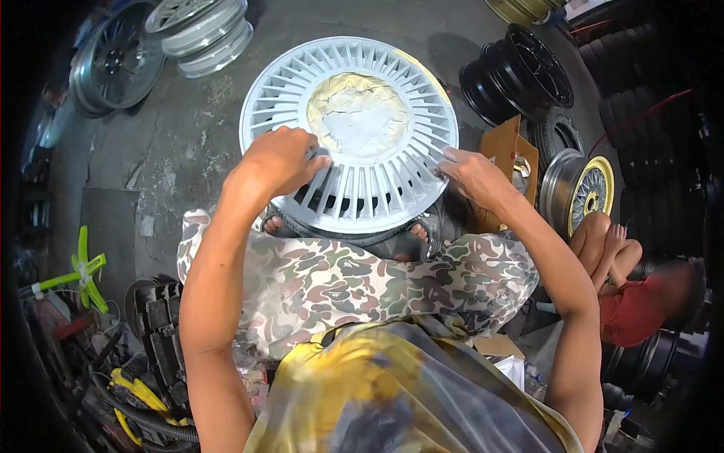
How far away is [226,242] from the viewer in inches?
7.52

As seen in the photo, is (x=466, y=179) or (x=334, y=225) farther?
(x=334, y=225)

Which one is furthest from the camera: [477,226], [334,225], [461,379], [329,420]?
[477,226]

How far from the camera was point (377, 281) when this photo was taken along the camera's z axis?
445 millimetres

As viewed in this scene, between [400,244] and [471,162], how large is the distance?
46.6 centimetres

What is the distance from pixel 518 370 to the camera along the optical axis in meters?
0.695

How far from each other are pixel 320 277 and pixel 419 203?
0.229 m

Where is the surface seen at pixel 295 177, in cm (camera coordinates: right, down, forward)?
(-7.5, -6.0, 22.5)

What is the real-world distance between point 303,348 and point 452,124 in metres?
0.527

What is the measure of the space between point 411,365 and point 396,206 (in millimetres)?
278

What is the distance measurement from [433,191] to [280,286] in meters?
0.325

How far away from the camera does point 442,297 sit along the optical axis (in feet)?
1.403

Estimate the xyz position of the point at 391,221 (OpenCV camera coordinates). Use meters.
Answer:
(0.041, -0.025, 0.413)

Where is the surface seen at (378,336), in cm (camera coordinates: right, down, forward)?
(1.8, 17.2, 37.3)

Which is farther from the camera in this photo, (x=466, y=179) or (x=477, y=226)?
(x=477, y=226)

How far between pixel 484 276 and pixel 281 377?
415 millimetres

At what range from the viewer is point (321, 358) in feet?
1.128

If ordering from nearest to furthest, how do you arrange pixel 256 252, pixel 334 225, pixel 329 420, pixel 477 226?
1. pixel 329 420
2. pixel 256 252
3. pixel 334 225
4. pixel 477 226

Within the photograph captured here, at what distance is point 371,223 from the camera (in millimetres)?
408

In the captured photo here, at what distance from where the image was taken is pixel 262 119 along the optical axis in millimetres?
372

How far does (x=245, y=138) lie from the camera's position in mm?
346

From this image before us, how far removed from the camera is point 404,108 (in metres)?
0.394
